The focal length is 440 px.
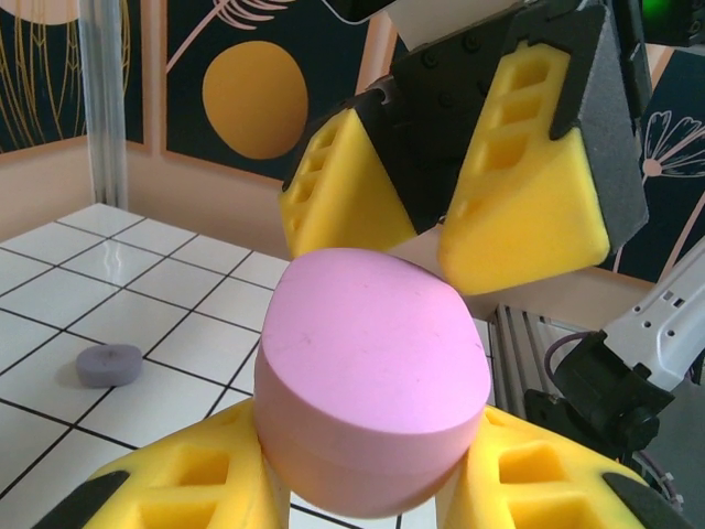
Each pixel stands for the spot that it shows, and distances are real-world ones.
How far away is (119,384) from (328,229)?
1.264 feet

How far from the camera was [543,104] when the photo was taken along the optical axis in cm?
9.8

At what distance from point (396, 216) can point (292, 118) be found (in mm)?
573

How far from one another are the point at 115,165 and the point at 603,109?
835 millimetres

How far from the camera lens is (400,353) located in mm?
68

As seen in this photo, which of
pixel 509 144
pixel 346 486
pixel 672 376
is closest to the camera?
pixel 346 486

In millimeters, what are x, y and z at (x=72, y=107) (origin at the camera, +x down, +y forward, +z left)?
(-252, 680, 439)

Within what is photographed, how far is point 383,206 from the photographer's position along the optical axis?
0.167m

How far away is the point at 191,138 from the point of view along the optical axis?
2.419ft

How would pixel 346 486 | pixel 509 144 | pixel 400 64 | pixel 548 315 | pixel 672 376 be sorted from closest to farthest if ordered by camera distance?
pixel 346 486, pixel 509 144, pixel 400 64, pixel 672 376, pixel 548 315

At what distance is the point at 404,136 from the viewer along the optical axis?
0.578 ft

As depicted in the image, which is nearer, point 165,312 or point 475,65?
point 475,65

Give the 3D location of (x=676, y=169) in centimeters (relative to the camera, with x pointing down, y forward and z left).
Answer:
(-13.8, 60.7, -46.0)

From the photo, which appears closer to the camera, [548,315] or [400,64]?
[400,64]

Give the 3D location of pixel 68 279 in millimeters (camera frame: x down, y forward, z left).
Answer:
(16, 564, 368)

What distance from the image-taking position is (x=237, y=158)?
73.6 centimetres

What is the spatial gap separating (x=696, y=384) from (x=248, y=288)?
0.674 meters

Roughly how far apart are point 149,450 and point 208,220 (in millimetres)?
770

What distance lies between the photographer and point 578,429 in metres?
0.434

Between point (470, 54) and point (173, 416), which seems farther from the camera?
point (173, 416)

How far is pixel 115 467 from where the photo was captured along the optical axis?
0.063 meters

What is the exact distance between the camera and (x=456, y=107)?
157 millimetres

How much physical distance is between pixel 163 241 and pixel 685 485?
2.490 feet
